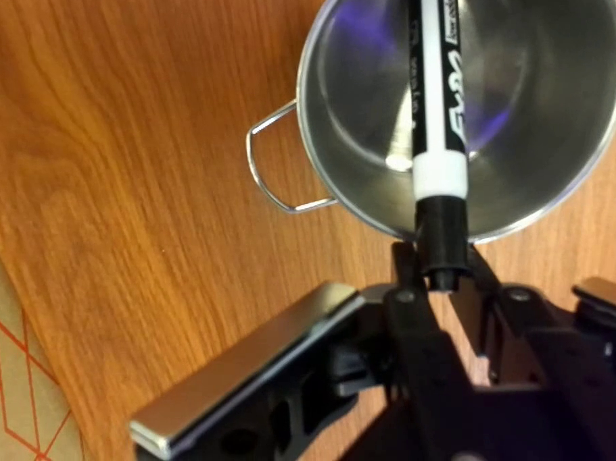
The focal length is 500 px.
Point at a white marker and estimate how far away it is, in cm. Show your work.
Position in the image: (438, 111)
Edges: (412, 134), (464, 132)
Apparent span = √((464 − 412)² + (134 − 132)²) = 52 px
Physical span ≈ 1.7 cm
Depth = focal length × physical span / apparent span = 500 × 1.7 / 52 = 16.3 cm
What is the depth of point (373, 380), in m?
0.121
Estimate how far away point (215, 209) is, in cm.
23.2
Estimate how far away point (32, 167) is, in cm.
21.8
